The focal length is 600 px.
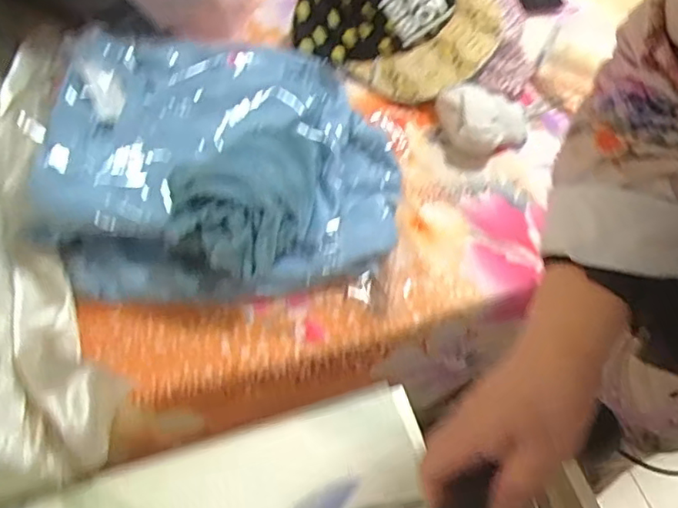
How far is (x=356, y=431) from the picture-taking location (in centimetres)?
55.9

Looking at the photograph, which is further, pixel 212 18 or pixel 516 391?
pixel 212 18

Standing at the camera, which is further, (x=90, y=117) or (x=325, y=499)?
(x=90, y=117)

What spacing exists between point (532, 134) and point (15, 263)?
22.66 inches

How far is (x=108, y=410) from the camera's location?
1.664ft

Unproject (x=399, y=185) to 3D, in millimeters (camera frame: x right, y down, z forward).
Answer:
(66, -74, 650)

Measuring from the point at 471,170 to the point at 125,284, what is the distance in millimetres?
393

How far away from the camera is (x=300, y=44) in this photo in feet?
2.403

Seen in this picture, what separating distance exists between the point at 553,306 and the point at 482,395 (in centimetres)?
6.6

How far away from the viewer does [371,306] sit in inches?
22.67

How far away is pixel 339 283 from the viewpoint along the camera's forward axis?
589mm

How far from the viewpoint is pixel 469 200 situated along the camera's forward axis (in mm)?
664

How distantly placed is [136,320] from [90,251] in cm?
7.8

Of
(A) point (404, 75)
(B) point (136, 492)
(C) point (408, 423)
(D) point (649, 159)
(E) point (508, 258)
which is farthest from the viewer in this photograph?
(A) point (404, 75)

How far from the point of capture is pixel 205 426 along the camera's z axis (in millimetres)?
559

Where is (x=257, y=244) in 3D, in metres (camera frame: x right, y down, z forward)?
(-0.074, -0.008, 0.541)

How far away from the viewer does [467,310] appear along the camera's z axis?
0.603 meters

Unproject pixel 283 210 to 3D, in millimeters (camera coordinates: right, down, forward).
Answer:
(-51, -40, 553)

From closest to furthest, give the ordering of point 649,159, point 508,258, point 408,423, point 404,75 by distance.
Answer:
point 649,159 → point 408,423 → point 508,258 → point 404,75

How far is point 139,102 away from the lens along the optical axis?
0.605 metres

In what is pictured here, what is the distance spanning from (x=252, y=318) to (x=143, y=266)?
0.111 meters

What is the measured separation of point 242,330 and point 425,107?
0.359m

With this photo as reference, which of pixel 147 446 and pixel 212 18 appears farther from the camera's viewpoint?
pixel 212 18
